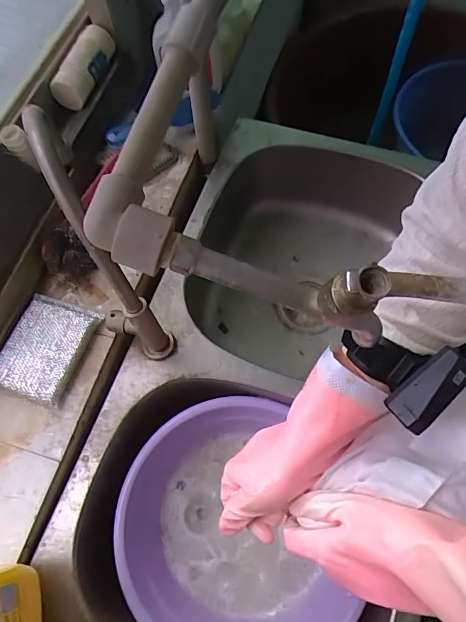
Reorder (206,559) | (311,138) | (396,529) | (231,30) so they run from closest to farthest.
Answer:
(396,529) → (206,559) → (311,138) → (231,30)

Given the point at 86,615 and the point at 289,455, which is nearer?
the point at 289,455

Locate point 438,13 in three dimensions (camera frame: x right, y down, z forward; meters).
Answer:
(0.502, -0.725, 1.039)

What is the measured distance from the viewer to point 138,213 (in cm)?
24.6

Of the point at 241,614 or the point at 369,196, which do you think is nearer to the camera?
the point at 241,614

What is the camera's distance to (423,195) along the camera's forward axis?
0.343 m

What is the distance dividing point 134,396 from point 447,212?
385 mm

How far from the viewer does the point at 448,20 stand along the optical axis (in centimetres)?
107.9

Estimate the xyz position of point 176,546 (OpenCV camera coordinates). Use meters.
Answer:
(-0.074, 0.309, 0.558)

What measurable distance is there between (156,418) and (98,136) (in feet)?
1.285

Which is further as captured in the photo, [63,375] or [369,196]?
[369,196]

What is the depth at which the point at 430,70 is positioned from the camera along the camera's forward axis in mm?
1061

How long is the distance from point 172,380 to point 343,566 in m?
0.271

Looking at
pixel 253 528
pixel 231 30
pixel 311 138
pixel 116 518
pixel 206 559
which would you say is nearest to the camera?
pixel 253 528

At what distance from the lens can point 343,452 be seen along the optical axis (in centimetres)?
39.1

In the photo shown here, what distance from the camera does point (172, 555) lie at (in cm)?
55.3

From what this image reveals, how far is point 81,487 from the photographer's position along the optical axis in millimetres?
481

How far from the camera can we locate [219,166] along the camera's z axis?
2.172 ft

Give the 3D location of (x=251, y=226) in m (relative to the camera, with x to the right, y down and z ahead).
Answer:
(0.033, -0.156, 0.785)

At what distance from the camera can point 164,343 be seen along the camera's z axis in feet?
1.746

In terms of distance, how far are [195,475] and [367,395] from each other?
13.25 inches

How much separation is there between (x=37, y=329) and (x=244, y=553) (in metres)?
0.390

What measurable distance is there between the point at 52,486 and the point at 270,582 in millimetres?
298
